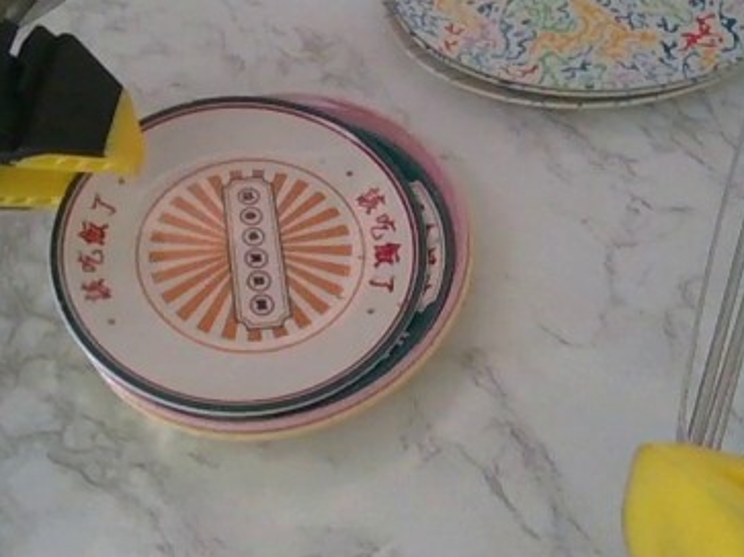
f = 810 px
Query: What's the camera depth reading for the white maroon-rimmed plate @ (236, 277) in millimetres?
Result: 396 mm
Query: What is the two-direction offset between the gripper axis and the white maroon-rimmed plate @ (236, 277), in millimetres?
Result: Left: 16 mm and down: 141 mm
